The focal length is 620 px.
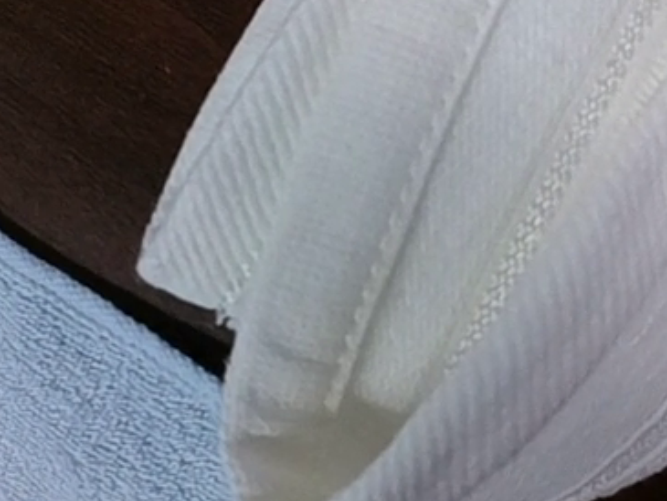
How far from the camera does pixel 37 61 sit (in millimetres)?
122

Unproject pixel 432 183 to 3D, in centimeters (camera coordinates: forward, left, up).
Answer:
(7.0, -1.1, 0.8)

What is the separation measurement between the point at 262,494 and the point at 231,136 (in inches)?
1.75

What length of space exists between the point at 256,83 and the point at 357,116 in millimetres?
15

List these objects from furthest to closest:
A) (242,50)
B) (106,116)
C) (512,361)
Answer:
1. (106,116)
2. (242,50)
3. (512,361)

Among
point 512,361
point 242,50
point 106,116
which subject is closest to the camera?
point 512,361

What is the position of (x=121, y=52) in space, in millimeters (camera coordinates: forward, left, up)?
(119, 44, 40)

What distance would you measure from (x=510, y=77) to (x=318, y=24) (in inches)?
0.95

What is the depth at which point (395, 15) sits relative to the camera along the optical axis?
0.226 ft

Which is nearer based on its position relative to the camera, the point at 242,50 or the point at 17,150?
the point at 242,50

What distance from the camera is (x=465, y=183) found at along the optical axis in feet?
0.227

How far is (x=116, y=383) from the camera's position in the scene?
0.121 meters

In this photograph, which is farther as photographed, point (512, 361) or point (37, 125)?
point (37, 125)

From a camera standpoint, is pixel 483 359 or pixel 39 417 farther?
pixel 39 417

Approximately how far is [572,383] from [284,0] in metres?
0.060

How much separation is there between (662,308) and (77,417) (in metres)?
0.114

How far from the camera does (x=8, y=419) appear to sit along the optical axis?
0.413ft

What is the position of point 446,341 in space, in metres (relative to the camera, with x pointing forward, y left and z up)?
(0.070, -0.013, -0.010)

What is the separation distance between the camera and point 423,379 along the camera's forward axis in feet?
0.231

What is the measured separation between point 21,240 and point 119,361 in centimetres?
3.5

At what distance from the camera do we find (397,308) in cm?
7.2

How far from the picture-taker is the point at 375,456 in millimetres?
70

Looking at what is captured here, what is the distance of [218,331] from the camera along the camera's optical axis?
118 millimetres
